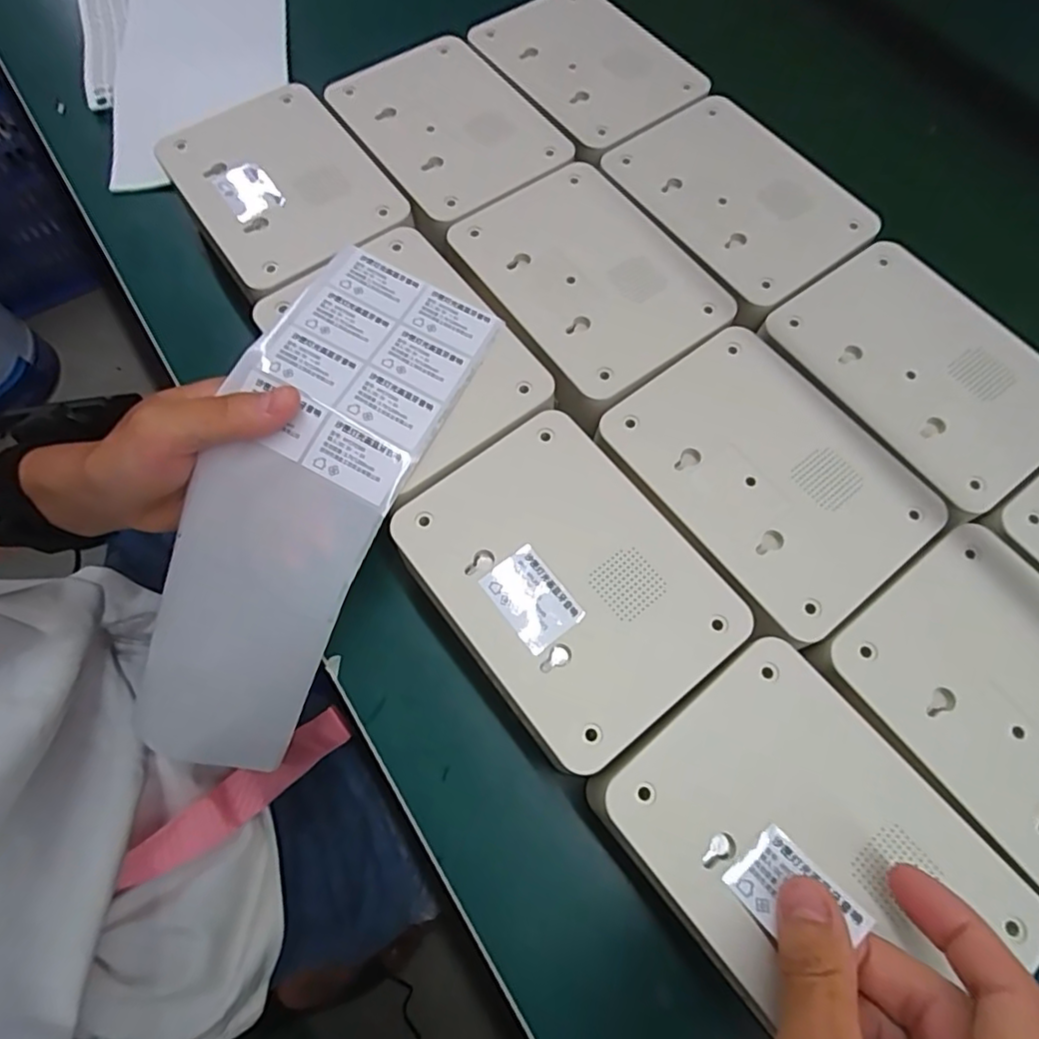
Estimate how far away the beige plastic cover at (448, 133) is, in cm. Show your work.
Endpoints: (324, 94), (574, 154)
Physical size ~ 15.7 cm
Apparent size = sqrt((574 - 324)**2 + (154 - 94)**2) = 257 px
Focal length ~ 580 px
Depth = focal length * physical size / apparent size = 580 * 15.7 / 257 = 35.4 cm
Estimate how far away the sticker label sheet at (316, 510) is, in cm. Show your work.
Endpoints: (402, 271), (160, 755)
Physical size ~ 26.8 cm
Apparent size = sqrt((402 - 160)**2 + (755 - 271)**2) = 541 px
Depth = focal length * physical size / apparent size = 580 * 26.8 / 541 = 28.7 cm
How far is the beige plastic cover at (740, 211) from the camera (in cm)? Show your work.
Endpoints: (667, 117), (820, 275)
Physical size ~ 12.7 cm
Apparent size = sqrt((820 - 667)**2 + (275 - 117)**2) = 220 px
Depth = focal length * physical size / apparent size = 580 * 12.7 / 220 = 33.5 cm
